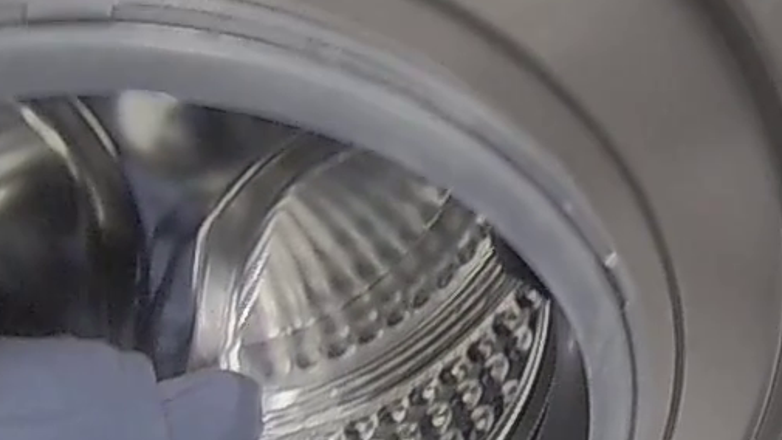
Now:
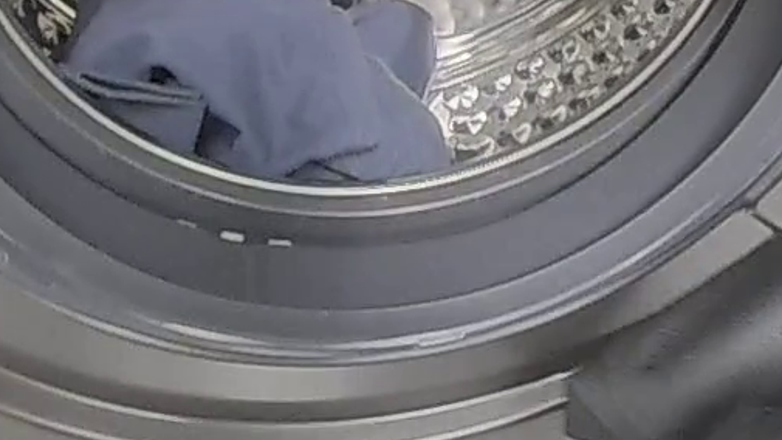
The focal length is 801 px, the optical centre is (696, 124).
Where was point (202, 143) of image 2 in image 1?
out of view
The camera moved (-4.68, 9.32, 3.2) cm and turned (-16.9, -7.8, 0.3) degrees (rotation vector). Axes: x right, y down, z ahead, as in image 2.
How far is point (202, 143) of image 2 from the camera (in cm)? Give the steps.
Match in image 1: out of view, so can't triangulate
Depth ≈ 32.1 cm
